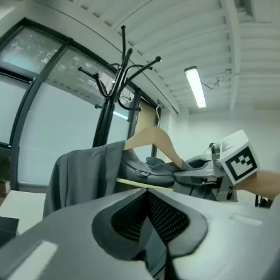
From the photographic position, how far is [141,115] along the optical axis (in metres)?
2.107

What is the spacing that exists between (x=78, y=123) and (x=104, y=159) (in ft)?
4.185

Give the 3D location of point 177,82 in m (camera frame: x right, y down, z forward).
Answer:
(0.819, -1.317, 1.885)

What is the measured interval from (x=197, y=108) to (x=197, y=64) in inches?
61.75

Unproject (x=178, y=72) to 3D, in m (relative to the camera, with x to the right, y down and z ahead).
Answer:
(0.754, -1.376, 1.626)

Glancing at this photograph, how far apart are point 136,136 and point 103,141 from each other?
164mm

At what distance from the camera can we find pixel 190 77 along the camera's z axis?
47.33 inches

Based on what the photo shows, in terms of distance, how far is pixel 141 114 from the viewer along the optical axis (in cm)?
211.7

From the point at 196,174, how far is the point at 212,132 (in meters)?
2.740

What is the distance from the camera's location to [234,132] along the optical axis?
179.6 cm

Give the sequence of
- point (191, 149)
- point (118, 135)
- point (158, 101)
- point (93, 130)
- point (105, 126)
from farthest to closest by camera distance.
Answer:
point (191, 149) > point (158, 101) > point (118, 135) > point (93, 130) > point (105, 126)

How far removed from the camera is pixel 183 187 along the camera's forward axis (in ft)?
0.686

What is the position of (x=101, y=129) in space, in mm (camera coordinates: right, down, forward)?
(-139, -39, 334)

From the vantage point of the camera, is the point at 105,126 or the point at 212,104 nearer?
the point at 105,126

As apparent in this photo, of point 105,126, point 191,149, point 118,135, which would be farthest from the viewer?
point 191,149

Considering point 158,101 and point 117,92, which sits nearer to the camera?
point 117,92

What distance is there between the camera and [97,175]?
0.603 feet

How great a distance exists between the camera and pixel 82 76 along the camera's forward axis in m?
1.179

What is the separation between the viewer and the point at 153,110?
2436mm

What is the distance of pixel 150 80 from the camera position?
172.5 centimetres

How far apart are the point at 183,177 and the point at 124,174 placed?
0.139 meters

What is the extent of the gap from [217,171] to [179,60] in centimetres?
198.4
